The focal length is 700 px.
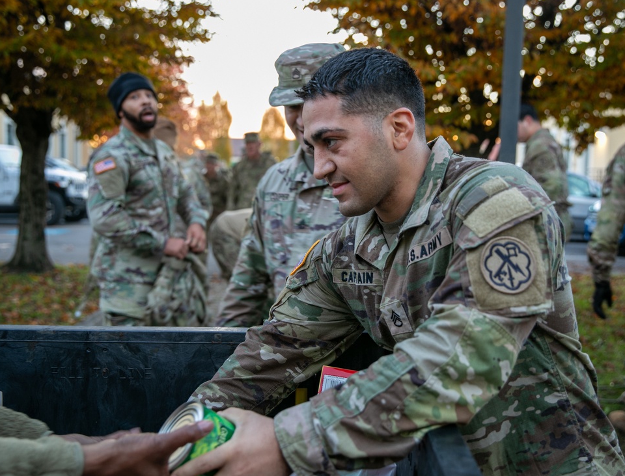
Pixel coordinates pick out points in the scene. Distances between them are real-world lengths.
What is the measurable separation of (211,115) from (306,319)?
63.7m

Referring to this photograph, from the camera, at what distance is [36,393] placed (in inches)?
87.2

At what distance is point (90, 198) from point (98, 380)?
2.41m

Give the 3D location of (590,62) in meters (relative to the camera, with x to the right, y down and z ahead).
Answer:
(2.71, -1.72, 6.81)

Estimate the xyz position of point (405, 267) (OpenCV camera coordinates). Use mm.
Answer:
(248, 79, 1861)

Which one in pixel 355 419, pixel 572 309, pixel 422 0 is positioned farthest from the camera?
pixel 422 0

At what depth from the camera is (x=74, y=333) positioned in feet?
7.26

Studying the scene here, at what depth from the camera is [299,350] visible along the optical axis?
6.96ft

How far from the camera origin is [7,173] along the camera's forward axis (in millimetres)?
17738

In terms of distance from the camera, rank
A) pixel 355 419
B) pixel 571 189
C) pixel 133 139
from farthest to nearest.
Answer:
pixel 571 189, pixel 133 139, pixel 355 419

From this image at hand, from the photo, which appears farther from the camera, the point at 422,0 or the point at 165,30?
the point at 165,30

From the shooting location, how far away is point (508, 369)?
1.47 m

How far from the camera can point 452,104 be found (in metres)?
6.88

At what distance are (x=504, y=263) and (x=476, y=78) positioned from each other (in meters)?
5.28

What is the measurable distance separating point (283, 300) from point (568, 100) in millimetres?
5731

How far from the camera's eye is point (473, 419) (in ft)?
5.70

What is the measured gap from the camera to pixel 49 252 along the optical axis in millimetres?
13248

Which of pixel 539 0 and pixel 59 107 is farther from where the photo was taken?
pixel 59 107

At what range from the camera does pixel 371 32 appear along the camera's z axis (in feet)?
20.3

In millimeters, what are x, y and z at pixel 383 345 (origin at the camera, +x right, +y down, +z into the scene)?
(208, 318, 2055)

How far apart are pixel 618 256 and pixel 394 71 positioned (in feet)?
44.0

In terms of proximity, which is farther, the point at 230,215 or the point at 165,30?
the point at 165,30

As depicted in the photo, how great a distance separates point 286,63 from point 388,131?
4.56 ft
